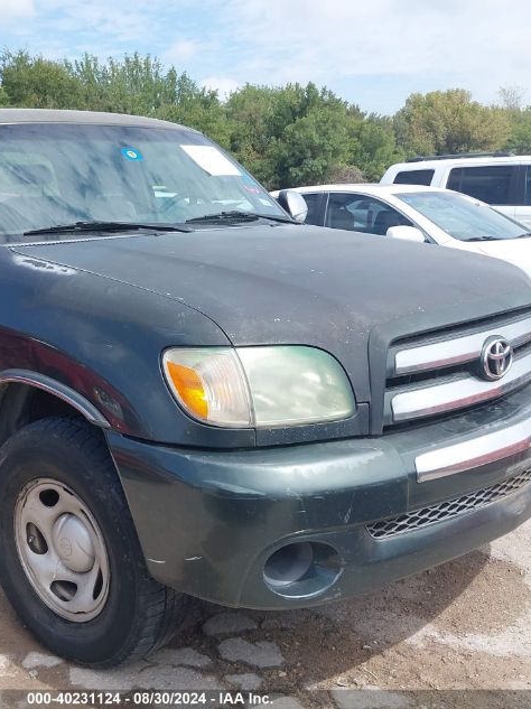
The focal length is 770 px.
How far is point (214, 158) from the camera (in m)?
3.816
